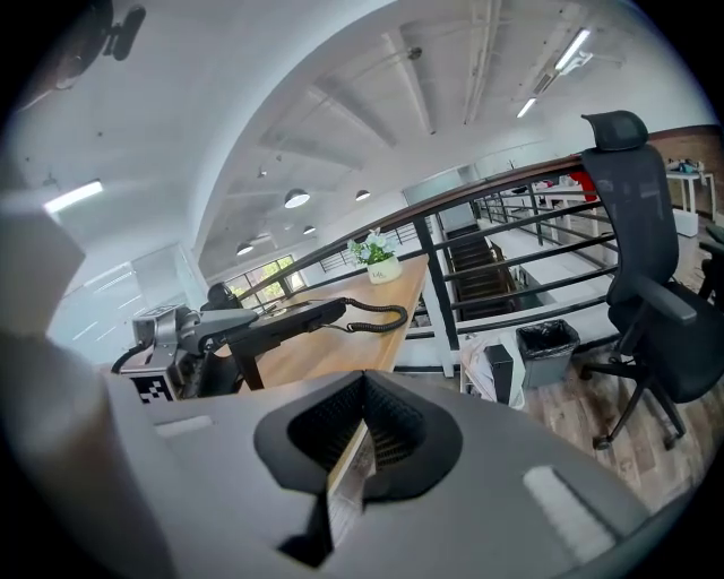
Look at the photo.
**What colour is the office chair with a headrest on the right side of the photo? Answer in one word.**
Black

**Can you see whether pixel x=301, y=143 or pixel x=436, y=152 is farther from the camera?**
Pixel x=436, y=152 is more distant.

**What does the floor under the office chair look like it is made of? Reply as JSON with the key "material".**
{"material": "wood"}

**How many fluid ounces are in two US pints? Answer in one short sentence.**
Two US pints are 32 US fluid ounces.

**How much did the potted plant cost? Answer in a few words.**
Can't tell from the photo.

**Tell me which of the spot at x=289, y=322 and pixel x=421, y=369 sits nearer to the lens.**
I'd say the spot at x=289, y=322.

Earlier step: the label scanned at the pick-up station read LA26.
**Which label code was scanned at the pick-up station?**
The label scanned at the pick-up station read LA26.

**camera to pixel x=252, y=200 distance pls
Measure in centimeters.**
The depth is 376 centimetres.

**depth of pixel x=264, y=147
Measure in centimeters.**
It's 246 centimetres away.

